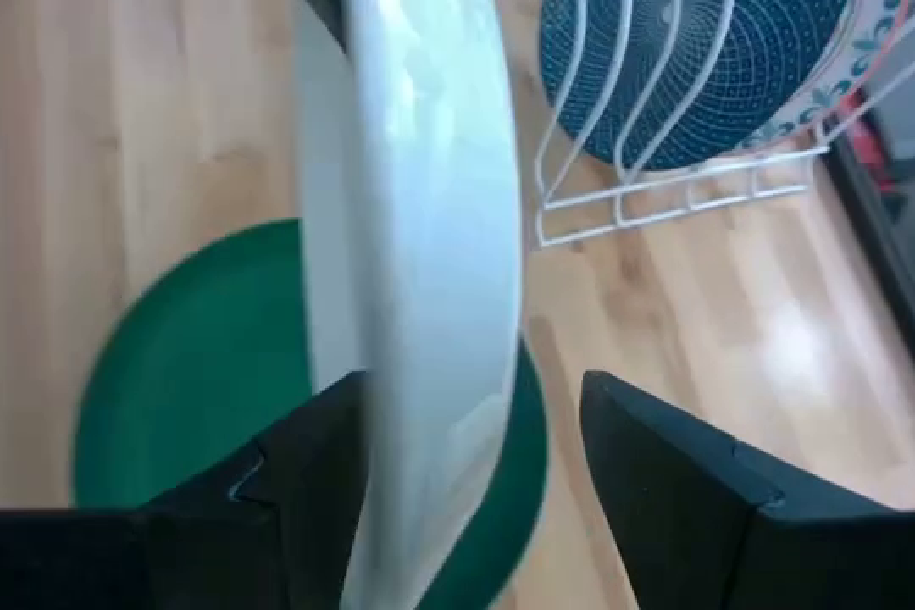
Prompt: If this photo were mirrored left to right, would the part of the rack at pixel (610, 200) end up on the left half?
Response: Yes

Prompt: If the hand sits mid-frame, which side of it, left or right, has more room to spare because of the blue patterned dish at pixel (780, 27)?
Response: Left

